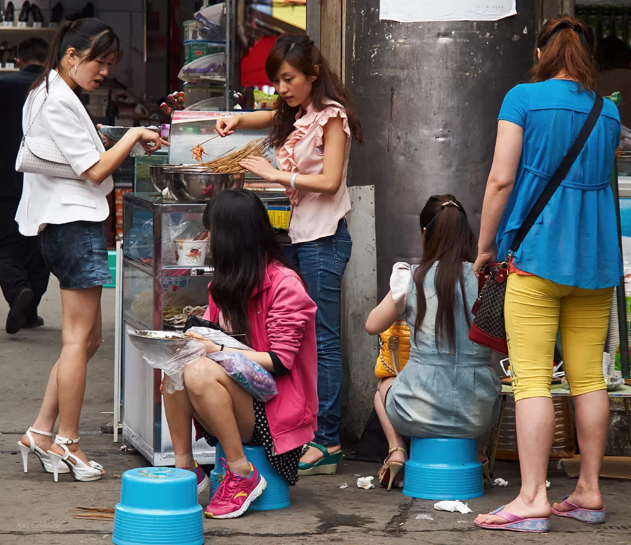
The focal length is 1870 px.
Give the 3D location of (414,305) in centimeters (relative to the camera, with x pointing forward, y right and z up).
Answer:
(733, 39, -13)

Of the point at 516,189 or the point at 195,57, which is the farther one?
the point at 195,57

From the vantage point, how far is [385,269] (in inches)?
350

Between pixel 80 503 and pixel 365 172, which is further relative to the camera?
pixel 365 172

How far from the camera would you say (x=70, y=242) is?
751 cm

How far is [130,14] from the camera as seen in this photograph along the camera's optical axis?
62.3 feet

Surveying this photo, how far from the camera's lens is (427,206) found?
7.55 metres

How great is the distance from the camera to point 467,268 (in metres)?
7.38

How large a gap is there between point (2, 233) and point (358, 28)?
577 cm

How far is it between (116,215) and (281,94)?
32.5 ft

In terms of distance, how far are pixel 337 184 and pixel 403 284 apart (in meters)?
0.62

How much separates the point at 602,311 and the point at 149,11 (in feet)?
42.3

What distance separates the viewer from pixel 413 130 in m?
8.71

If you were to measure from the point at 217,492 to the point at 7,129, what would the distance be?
7856mm

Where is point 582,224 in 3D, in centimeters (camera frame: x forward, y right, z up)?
(641, 91, 16)

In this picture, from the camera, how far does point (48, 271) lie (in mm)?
14391

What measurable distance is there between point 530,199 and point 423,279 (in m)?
0.99

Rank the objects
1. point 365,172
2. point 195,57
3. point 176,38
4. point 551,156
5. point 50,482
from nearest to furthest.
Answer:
point 551,156 → point 50,482 → point 365,172 → point 195,57 → point 176,38

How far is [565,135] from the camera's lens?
20.7 ft

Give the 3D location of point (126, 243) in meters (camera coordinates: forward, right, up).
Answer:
(8.94, -0.90, 0.14)

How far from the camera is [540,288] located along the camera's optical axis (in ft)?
21.0

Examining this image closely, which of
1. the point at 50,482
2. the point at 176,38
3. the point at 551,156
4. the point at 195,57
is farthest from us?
the point at 176,38
